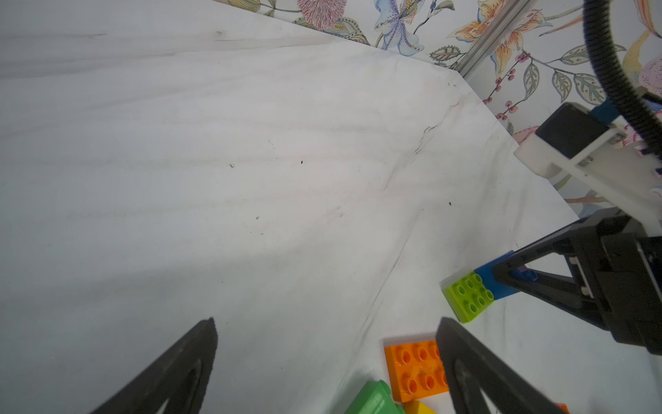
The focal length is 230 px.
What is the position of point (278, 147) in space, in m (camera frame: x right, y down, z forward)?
(-0.051, -0.052, 0.238)

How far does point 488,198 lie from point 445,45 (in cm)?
44.8

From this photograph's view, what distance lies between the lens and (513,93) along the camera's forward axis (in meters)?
0.588

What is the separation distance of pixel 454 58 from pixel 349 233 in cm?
67.2

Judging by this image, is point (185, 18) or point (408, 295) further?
point (185, 18)

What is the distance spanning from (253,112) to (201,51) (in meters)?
0.098

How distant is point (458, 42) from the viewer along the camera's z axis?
60.2 cm

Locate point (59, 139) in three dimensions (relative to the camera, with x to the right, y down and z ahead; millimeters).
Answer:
(-188, -41, 162)

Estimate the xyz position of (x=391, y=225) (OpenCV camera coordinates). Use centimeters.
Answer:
(6.7, 2.3, 24.5)

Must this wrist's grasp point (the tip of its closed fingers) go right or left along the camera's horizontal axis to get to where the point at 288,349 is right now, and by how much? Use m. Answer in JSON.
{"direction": "left", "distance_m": 0.026}

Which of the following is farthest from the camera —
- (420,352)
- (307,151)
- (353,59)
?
(353,59)

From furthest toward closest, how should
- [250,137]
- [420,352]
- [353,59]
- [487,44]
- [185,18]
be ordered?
[487,44], [353,59], [185,18], [250,137], [420,352]

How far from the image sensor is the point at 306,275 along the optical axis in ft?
0.597

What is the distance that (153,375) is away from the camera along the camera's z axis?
0.065 meters

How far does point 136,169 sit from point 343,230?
17.0cm

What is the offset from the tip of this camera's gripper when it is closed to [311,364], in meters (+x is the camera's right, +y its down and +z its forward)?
(-0.011, 0.050, 0.058)

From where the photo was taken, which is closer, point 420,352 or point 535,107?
point 420,352

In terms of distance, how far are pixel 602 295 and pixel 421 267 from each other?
118 millimetres

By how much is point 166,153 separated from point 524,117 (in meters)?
0.745

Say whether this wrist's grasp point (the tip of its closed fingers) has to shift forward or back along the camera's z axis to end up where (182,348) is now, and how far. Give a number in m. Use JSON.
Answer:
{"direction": "back", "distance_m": 0.020}

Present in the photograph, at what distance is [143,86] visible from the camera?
0.211 metres

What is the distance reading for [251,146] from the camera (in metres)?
0.225

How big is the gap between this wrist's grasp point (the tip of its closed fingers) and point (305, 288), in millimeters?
84

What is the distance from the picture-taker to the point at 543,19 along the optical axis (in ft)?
1.736

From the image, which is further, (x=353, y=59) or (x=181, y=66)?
(x=353, y=59)

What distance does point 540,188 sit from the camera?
1.461 ft

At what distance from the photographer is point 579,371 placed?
9.68 inches
